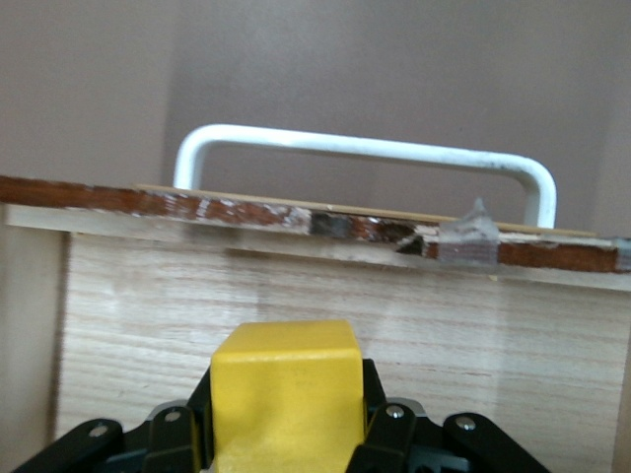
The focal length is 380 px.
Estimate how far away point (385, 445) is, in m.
0.095
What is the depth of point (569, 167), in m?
0.307
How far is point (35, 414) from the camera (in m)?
0.191
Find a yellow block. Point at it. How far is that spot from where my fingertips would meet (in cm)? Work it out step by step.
Where the fingertips would meet: at (292, 376), depth ~ 16.4 cm
Yellow block: at (288, 383), depth ~ 12.5 cm
Forward = object depth - fingertip depth = 12.5 - 16.4 = -3.9 cm
Right of the fingertips ~ 0.1 cm
Down from the fingertips ~ -1.2 cm
Total distance = sqrt(forward**2 + right**2 + down**2) = sqrt((-3.9)**2 + 0.1**2 + (-1.2)**2) = 4.1 cm
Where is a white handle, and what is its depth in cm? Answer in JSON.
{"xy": [535, 177], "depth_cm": 16.5}
